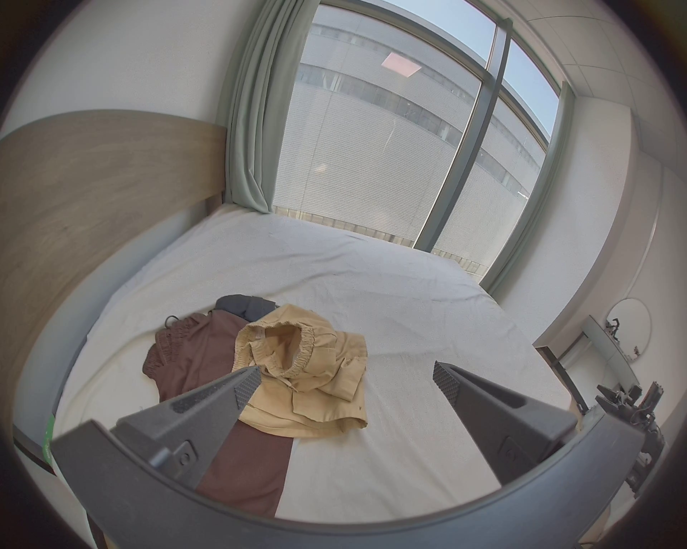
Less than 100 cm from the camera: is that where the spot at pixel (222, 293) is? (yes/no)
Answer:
yes
